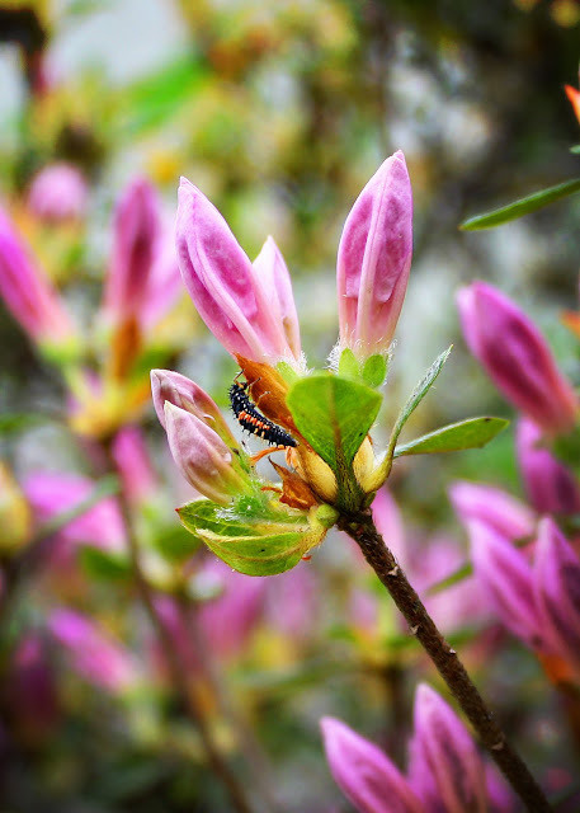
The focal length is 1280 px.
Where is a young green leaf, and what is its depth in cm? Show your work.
Pixel: (253, 536)
Opposite edges: (183, 524), (320, 541)
Size in the image = sqrt((320 - 183)**2 + (541 - 524)**2) = 138 px
True size ~ 1.6 cm
Distance = focal length * true size / size in the image = 1280 * 1.6 / 138 = 14.8 cm
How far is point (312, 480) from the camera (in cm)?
15.0
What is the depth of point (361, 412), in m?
0.14
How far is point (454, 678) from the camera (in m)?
0.15
